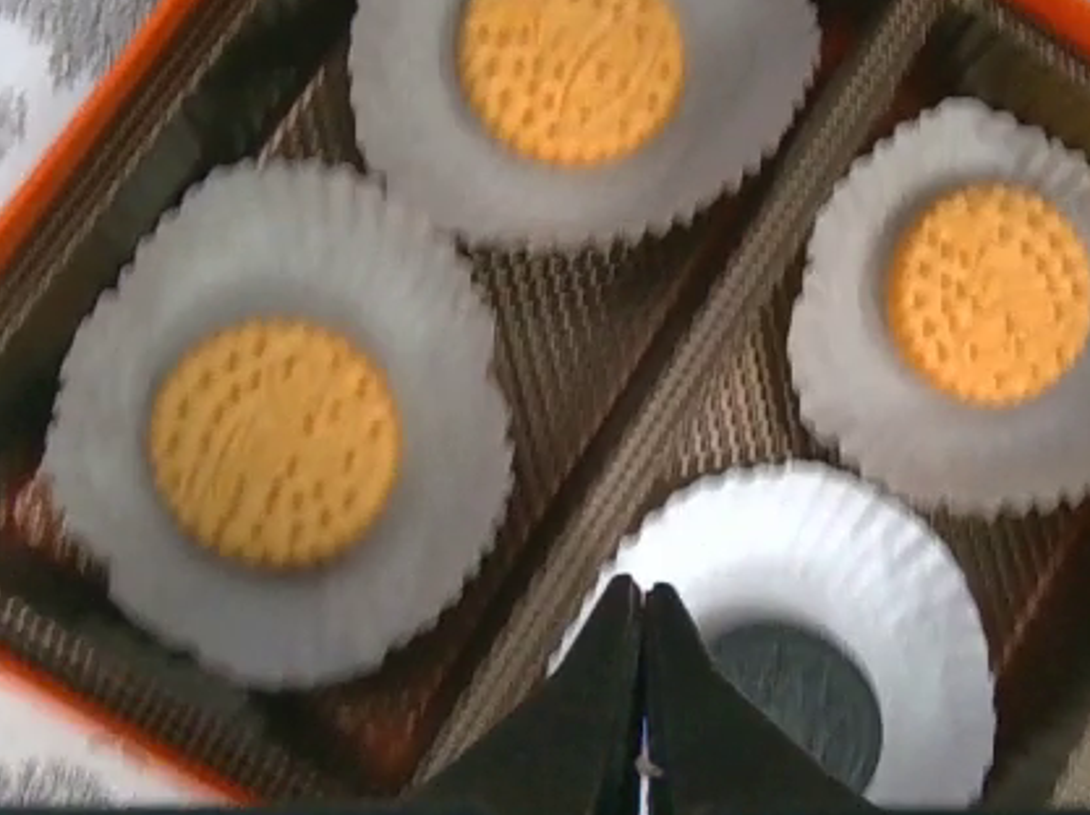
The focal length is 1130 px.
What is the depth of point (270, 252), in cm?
22.8
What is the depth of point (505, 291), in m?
0.240
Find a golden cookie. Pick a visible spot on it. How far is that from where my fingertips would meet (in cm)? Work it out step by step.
Where the fingertips would meet: pixel (648, 606), depth ≈ 14.9 cm
Golden cookie: pixel (278, 440), depth ≈ 21.6 cm
Ahead = object depth - fingertip depth = 21.6 - 14.9 = 6.7 cm
Right of the fingertips ≈ -7.2 cm
Down from the fingertips ≈ -2.3 cm
Distance = sqrt(ahead^2 + right^2 + down^2) = sqrt(6.7^2 + (-7.2)^2 + (-2.3)^2) = 10.1 cm
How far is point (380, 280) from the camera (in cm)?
23.3
